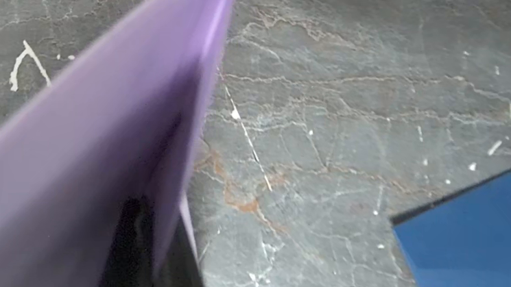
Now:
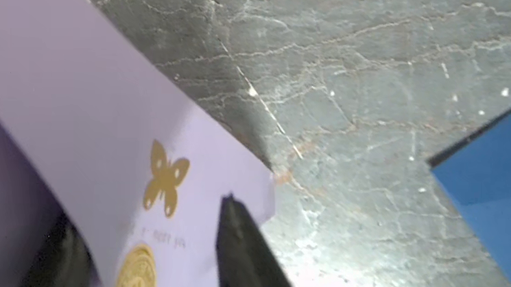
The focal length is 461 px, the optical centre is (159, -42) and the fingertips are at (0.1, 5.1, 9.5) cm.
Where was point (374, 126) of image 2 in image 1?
[345, 173]
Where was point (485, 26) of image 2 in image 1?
[463, 100]
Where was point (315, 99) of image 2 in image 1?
[294, 135]
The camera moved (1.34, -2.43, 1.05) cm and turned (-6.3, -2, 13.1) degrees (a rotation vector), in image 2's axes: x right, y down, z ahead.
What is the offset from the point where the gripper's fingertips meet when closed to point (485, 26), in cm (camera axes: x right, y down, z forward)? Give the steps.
Match in image 1: (463, 100)
Lens distortion: small, but non-square pixels can throw off triangulation
Depth ≈ 20.3 cm
Right of the camera ≈ 14.4 cm
Down from the camera ≈ 2.8 cm
Offset = (right, down, depth) - fingertips = (14.4, 2.8, 20.3) - (0.1, 5.1, 9.5) = (14.3, -2.3, 10.8) cm
Between the fingers? no
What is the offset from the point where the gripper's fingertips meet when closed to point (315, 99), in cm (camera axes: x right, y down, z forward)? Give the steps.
Match in image 1: (294, 135)
Lens distortion: small
Corrected for the turn = (294, 135) rotated by (6.3, 2, -13.1) degrees = (337, 45)
Parallax in y = 45 - 99 = -54 px
Pixels from centre = 45 - (-42) = 87 px
Depth = (focal length * move down - pixels from centre * move ahead) / parallax = (461 * (-2.43) - 87 * 1.05) / (-54) = (-1120.23 - 91.35) / (-54) = -1211.58 / (-54) = 22.4 cm
Right of the camera ≈ 7.6 cm
Down from the camera ≈ 6.4 cm
Offset = (right, down, depth) - fingertips = (7.6, 6.4, 22.4) - (0.1, 5.1, 9.5) = (7.5, 1.3, 12.9) cm
Between the fingers? no
